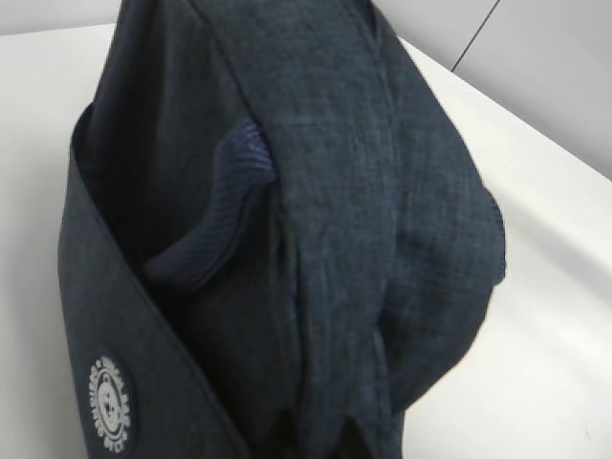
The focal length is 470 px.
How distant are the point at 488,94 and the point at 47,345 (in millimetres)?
635

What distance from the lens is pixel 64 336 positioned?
0.24 metres

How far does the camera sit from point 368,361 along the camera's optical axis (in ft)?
0.34

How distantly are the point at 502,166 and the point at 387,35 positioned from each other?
18.97 inches

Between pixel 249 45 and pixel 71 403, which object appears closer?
pixel 249 45

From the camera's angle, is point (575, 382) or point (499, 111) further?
point (499, 111)

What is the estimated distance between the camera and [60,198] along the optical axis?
0.29 meters

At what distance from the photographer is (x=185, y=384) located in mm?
131

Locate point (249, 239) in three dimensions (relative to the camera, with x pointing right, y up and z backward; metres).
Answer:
(-0.013, -0.006, -0.107)

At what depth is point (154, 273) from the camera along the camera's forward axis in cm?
13.5

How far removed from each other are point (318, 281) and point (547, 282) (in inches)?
16.03

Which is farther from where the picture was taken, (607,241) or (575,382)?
(607,241)

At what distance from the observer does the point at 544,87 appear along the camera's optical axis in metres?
0.63

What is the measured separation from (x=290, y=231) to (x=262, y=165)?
0.049 feet

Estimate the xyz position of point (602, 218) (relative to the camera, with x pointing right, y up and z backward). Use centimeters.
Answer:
(35.4, -0.5, -56.6)

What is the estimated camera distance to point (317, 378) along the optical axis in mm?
97

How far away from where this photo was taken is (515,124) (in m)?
0.65
